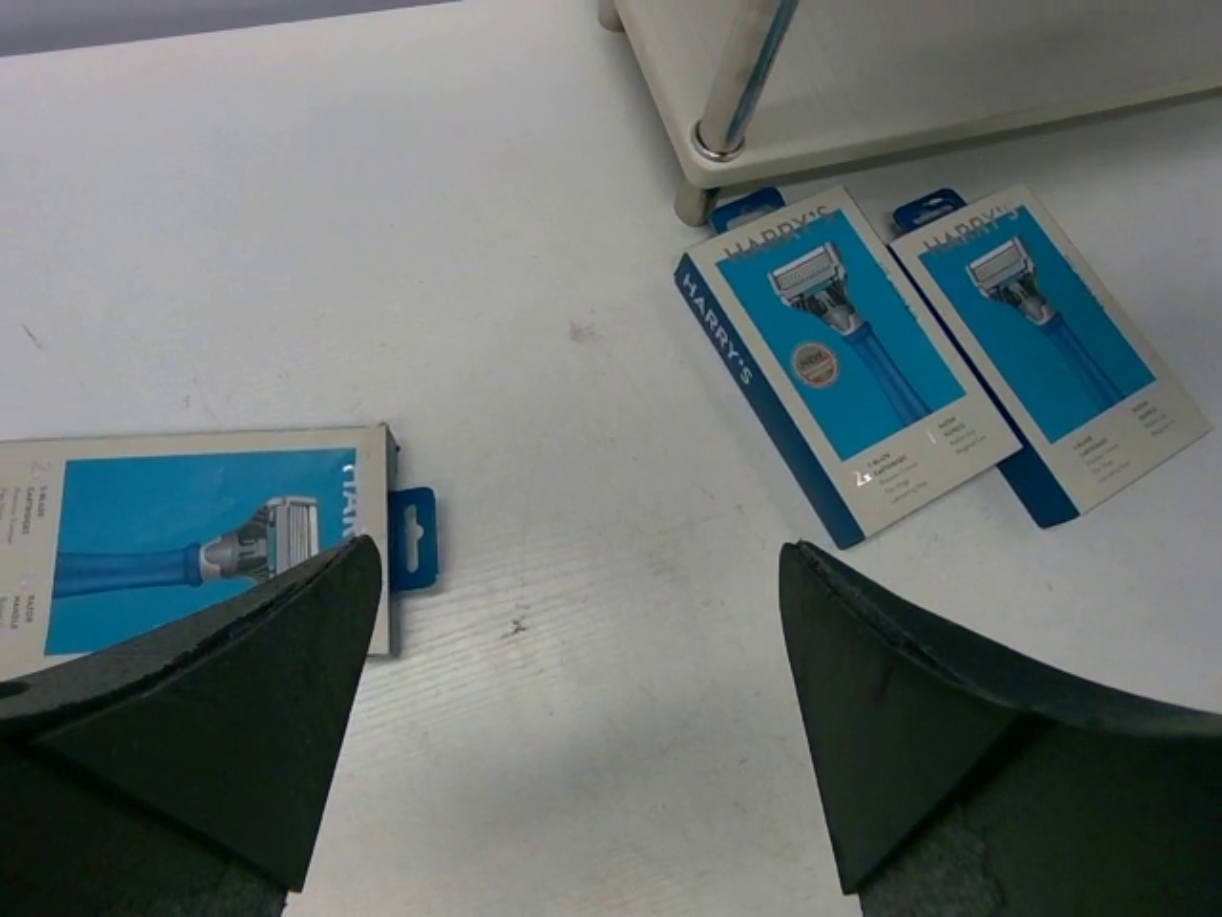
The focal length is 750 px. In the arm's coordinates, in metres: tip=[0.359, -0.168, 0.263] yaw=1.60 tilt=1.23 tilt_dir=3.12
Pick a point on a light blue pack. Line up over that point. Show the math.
Light blue pack: at (871, 405)
Spot straight below the gripper: (537, 663)
Offset right in the picture ~ 0.174 m
Offset up in the picture ~ 0.136 m
Picture right, in the arm's axes = (cos(yaw), sin(yaw)) = (cos(1.60), sin(1.60)) = (-0.029, 1.000)
Picture up, in the arm's axes = (-sin(yaw), cos(yaw)) = (-1.000, -0.029)
Move = offset right * picture right + offset up * picture up = 0.174 * (-0.029, 1.000) + 0.136 * (-1.000, -0.029) = (-0.141, 0.170) m
Target = tip + move = (0.359, -0.168) + (-0.141, 0.170) = (0.218, 0.002) m
Distance to move = sqrt((-0.141)**2 + 0.170**2) = 0.221 m
Lined up before the move (within 0.02 m)? 0.221 >= 0.02, so no
